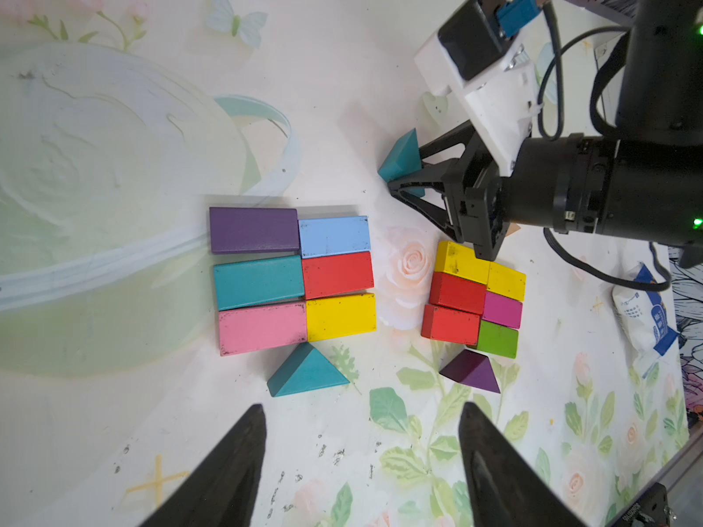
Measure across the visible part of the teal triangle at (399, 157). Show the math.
Physical size ≈ 3.1 cm
Edges: (394, 144), (406, 174)
Size in pixels = √((406 - 394)² + (174 - 144)²) = 32 px
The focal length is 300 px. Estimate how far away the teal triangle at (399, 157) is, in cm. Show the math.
Distance = focal length × physical size / size in pixels = 300 × 3.1 / 32 = 29.1 cm
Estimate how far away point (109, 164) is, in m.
0.189
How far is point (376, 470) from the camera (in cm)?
26.0
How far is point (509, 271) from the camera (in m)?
0.329
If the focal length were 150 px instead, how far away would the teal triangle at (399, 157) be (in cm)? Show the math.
Distance = focal length × physical size / size in pixels = 150 × 3.1 / 32 = 14.5 cm
